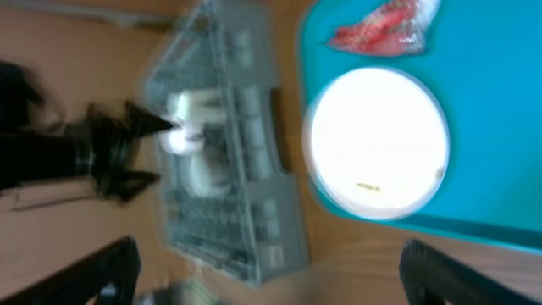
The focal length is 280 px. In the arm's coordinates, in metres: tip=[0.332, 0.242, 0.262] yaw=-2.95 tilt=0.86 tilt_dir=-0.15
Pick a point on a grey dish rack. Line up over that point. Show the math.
Grey dish rack: pixel (217, 43)
Spot straight below the gripper: (468, 157)
Offset right in the picture ≈ -0.337 m
Offset up in the picture ≈ 0.145 m
Picture right, in the arm's axes = (cos(yaw), sin(yaw)) = (cos(-2.95), sin(-2.95)) = (-0.982, -0.190)
Picture up, in the arm's axes = (-sin(yaw), cos(yaw)) = (0.190, -0.982)
Move = offset right × picture right + offset up × picture up = -0.337 × (-0.982, -0.190) + 0.145 × (0.190, -0.982) = (0.358, -0.078) m
New position = tip + move = (0.332, 0.242) + (0.358, -0.078) = (0.690, 0.164) m
Length of the move = √(0.358² + (-0.078)²) = 0.366 m
Lined up to begin with (within 0.02 m)? 0.366 ≥ 0.02, so no
